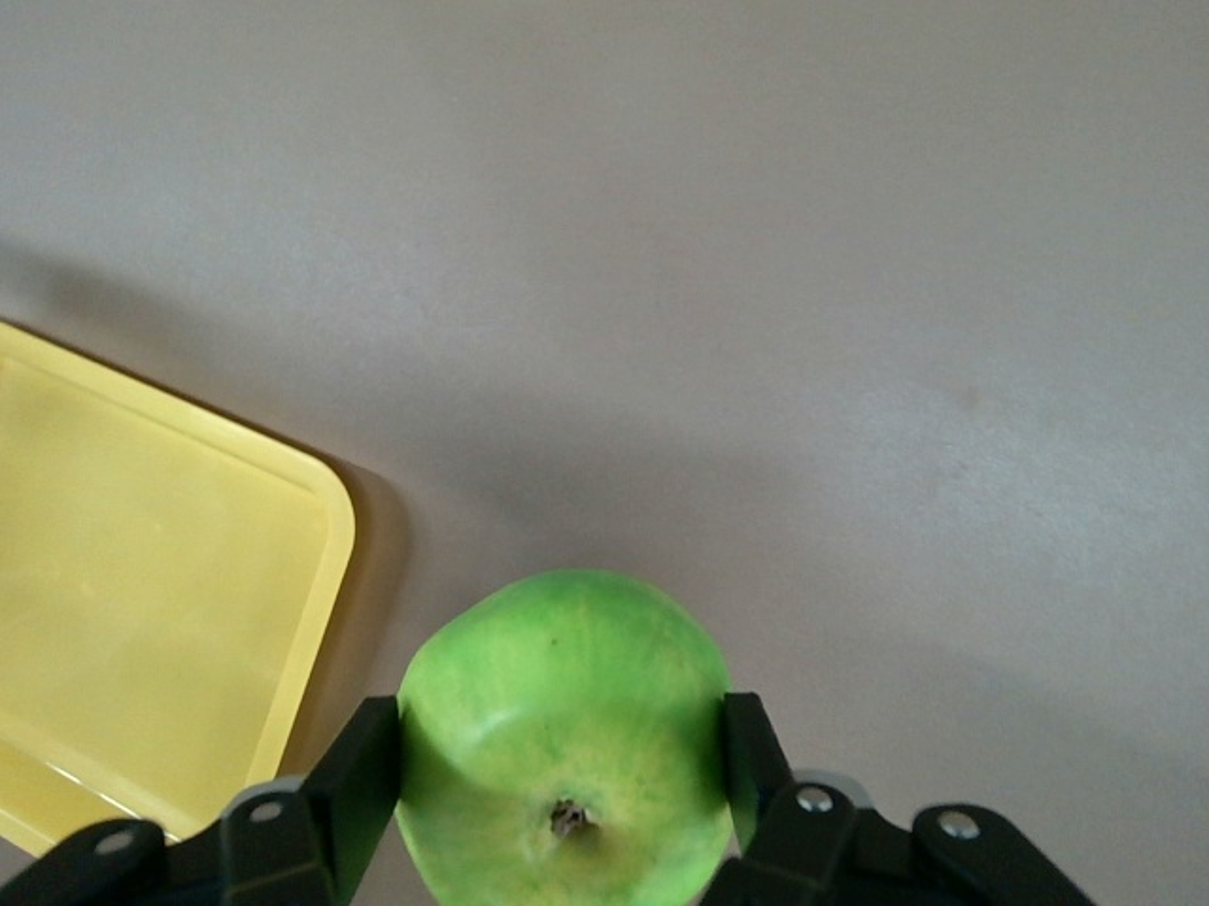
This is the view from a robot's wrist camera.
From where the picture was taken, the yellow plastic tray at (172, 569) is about 40.6cm away.
